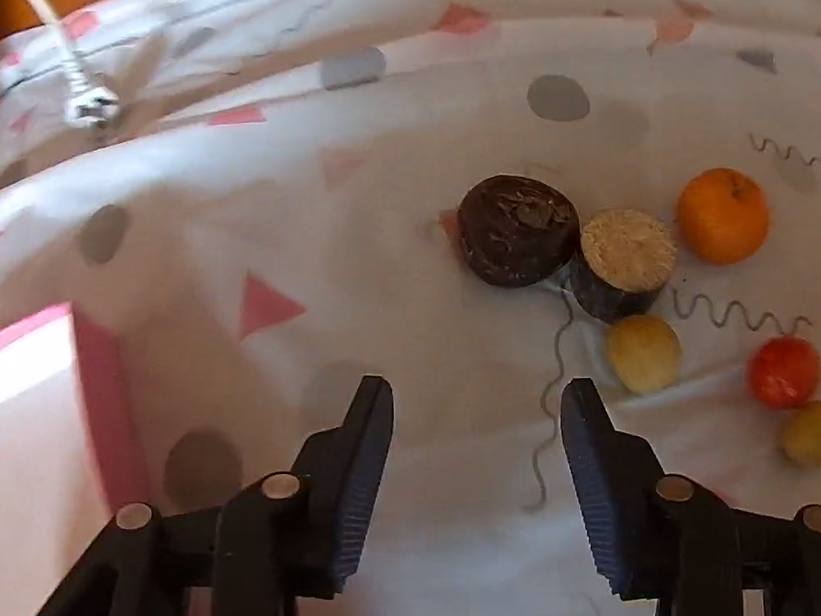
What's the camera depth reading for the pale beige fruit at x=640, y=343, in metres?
0.155
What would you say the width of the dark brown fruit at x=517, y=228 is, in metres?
0.043
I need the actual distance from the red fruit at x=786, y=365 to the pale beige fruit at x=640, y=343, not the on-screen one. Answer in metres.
0.057
